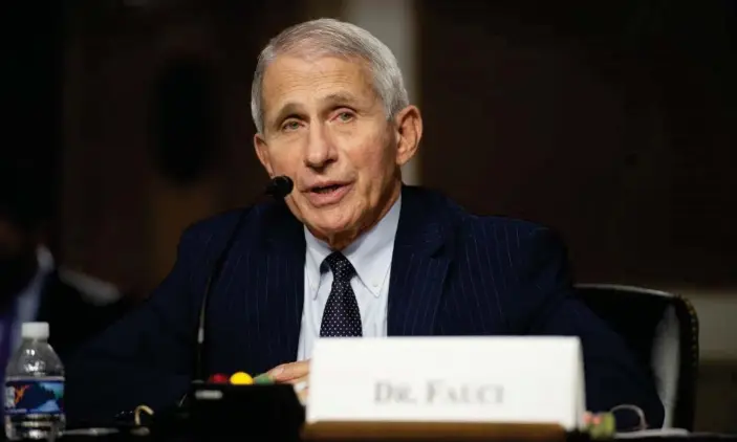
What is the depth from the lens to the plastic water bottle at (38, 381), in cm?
392.6
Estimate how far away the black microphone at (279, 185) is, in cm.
458.2
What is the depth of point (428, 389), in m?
3.008
